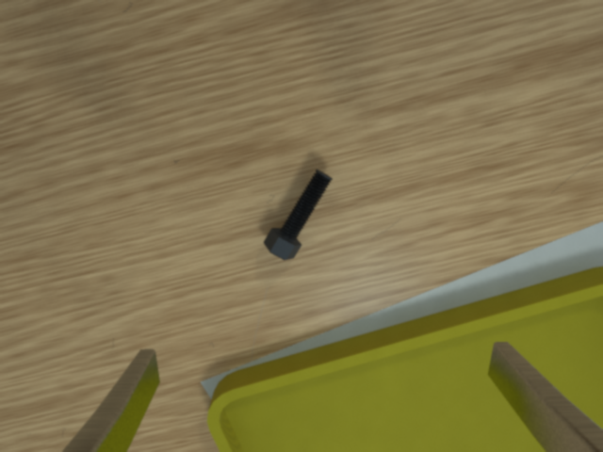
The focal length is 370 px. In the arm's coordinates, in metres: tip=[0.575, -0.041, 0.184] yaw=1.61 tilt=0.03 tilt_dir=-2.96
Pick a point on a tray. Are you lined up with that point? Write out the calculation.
Tray: pixel (421, 380)
Going straight down, the gripper lands at: (310, 250)
Offset right in the picture ≈ 0.067 m
Offset up in the picture ≈ -0.084 m
Picture right, in the arm's axes = (cos(yaw), sin(yaw)) = (cos(1.61), sin(1.61)) = (-0.039, 0.999)
Picture up, in the arm's axes = (-sin(yaw), cos(yaw)) = (-0.999, -0.039)
Move = offset right × picture right + offset up × picture up = 0.067 × (-0.039, 0.999) + (-0.084) × (-0.999, -0.039) = (0.081, 0.070) m
New position = tip + move = (0.575, -0.041) + (0.081, 0.070) = (0.656, 0.029) m
Distance to move = √(0.081² + 0.070²) = 0.107 m
Lined up (within 0.02 m)? 0.107 ≥ 0.02, so no
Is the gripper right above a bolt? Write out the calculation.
Bolt: pixel (288, 234)
Going straight down, the gripper lands at: (310, 250)
Offset right in the picture ≈ -0.011 m
Offset up in the picture ≈ 0.013 m
Picture right, in the arm's axes = (cos(yaw), sin(yaw)) = (cos(1.61), sin(1.61)) = (-0.039, 0.999)
Picture up, in the arm's axes = (-sin(yaw), cos(yaw)) = (-0.999, -0.039)
Move = offset right × picture right + offset up × picture up = -0.011 × (-0.039, 0.999) + 0.013 × (-0.999, -0.039) = (-0.013, -0.011) m
New position = tip + move = (0.575, -0.041) + (-0.013, -0.011) = (0.562, -0.052) m
Distance to move = √((-0.013)² + (-0.011)²) = 0.017 m
Lined up (within 0.02 m)? 0.017 < 0.02, so yes
